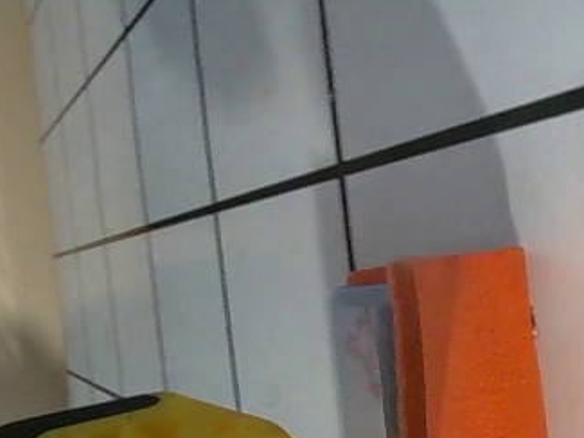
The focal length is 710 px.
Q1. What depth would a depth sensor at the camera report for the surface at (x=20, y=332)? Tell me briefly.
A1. Around 71.2cm.

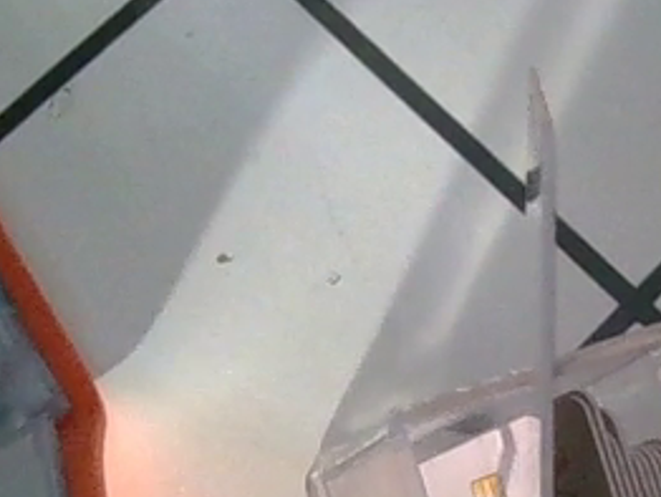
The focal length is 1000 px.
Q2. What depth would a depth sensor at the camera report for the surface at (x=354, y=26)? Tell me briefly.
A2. Around 18.3cm.

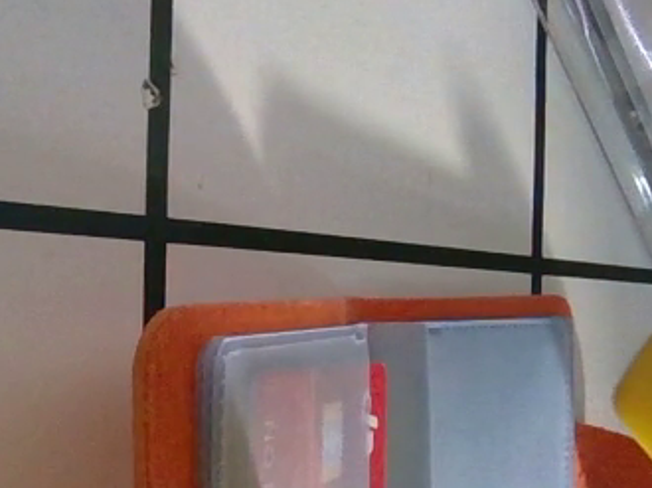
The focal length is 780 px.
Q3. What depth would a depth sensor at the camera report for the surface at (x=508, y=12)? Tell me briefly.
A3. Around 18.5cm.

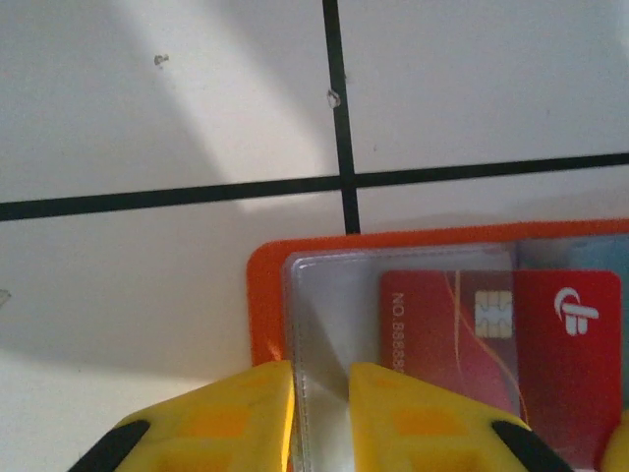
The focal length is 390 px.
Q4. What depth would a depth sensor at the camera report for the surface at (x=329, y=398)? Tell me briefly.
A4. Around 9.8cm.

